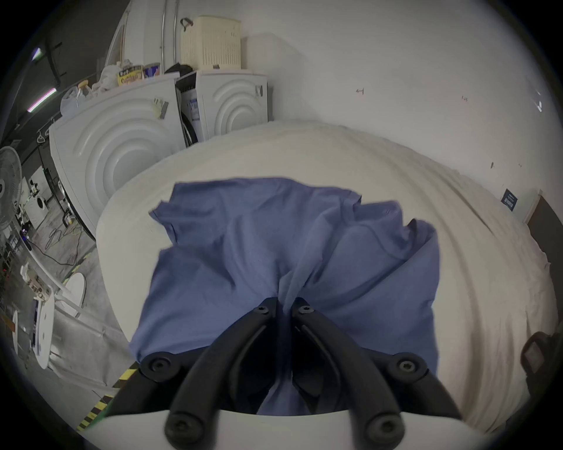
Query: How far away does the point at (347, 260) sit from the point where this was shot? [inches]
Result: 6.4
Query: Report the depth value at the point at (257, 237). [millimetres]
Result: 188
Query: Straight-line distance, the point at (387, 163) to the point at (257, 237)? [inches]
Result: 18.3
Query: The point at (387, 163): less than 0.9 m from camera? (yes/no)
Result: yes
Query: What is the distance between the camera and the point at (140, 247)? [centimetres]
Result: 20.5
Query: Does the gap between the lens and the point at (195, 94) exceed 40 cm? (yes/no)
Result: yes
